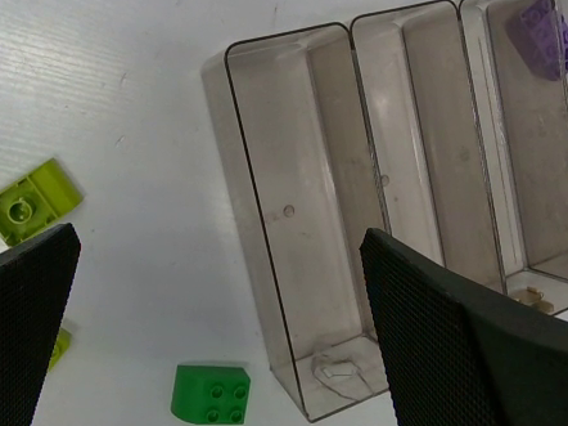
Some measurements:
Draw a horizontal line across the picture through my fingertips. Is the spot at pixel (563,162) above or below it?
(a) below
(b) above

(b)

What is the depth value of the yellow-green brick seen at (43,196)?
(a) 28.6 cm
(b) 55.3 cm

(a)

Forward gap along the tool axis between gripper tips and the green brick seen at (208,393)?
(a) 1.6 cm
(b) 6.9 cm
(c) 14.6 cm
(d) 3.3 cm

(a)

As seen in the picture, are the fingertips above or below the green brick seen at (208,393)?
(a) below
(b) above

(b)

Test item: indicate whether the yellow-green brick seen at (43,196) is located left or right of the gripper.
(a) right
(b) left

(b)

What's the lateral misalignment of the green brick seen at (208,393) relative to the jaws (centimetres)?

Left 1.3 cm.

